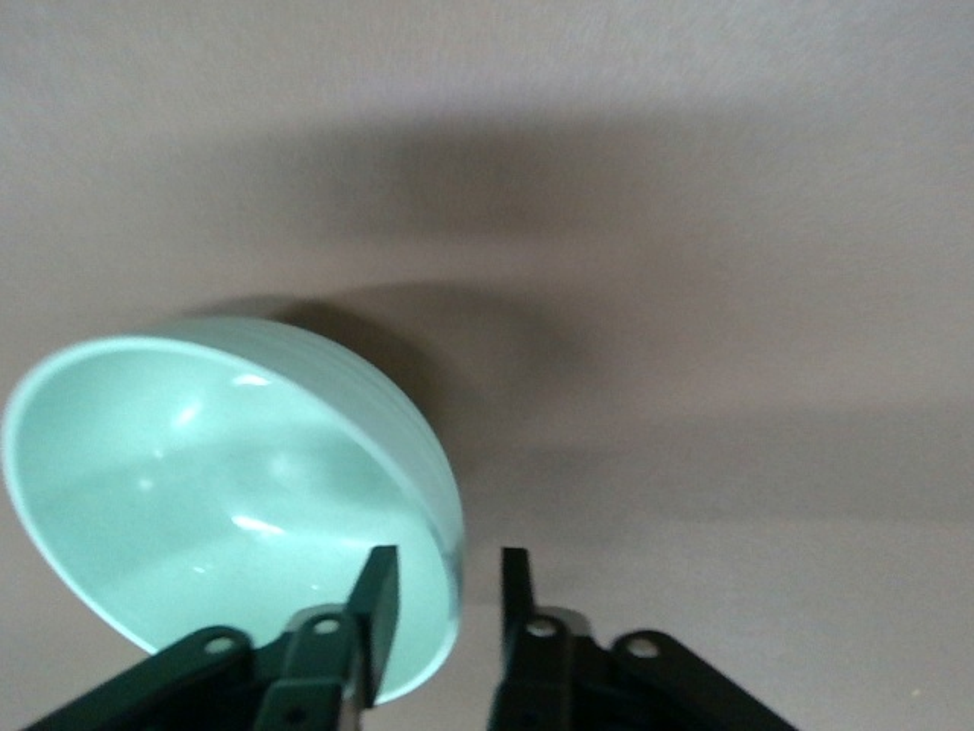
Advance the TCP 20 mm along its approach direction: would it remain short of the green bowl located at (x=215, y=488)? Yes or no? yes
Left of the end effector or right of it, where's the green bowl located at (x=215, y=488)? left
